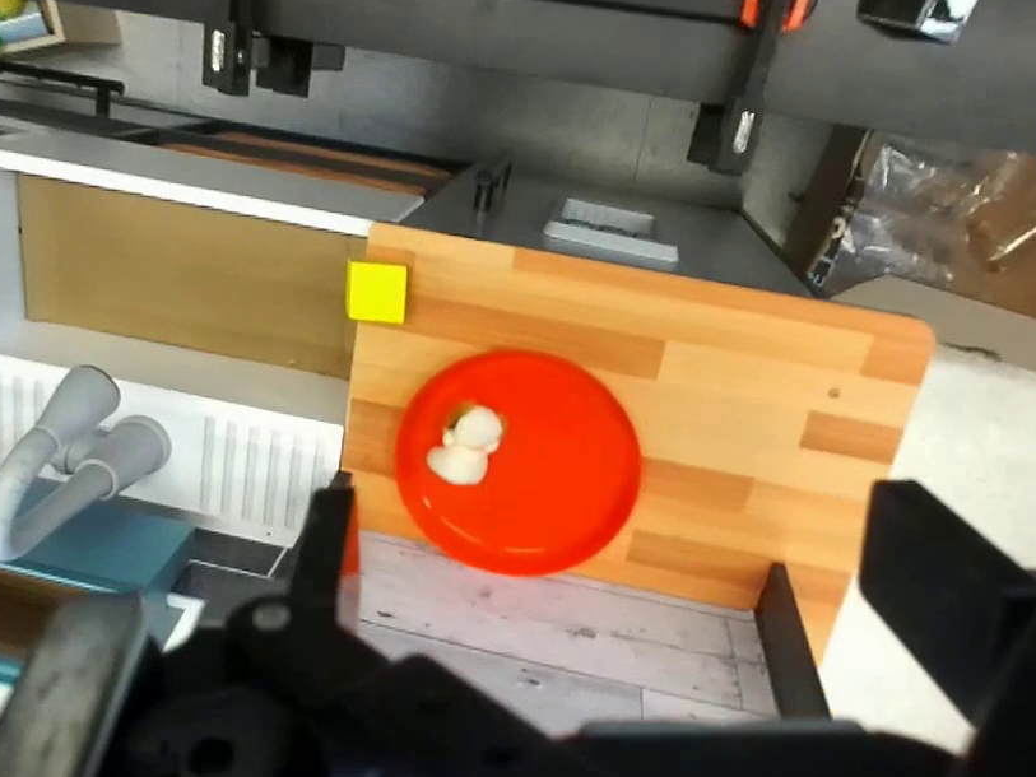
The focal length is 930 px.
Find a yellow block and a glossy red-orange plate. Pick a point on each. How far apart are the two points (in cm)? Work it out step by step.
Yellow block: at (376, 291), depth ≈ 66.4 cm
Glossy red-orange plate: at (565, 466), depth ≈ 70.4 cm
Offset in the image plane ≈ 18.8 cm
Depth offset = 70.4 − 66.4 = 4.0 cm
Straight-line distance = √(offset in the image plane² + depth offset²) = √(18.8² + 4.0²) = 19.2 cm
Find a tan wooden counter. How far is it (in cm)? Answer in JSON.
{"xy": [738, 400], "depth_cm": 66.7}
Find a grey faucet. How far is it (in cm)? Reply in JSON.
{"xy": [22, 477], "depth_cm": 59.6}
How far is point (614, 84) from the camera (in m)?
0.476
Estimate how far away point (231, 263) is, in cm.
80.2
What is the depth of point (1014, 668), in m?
0.097
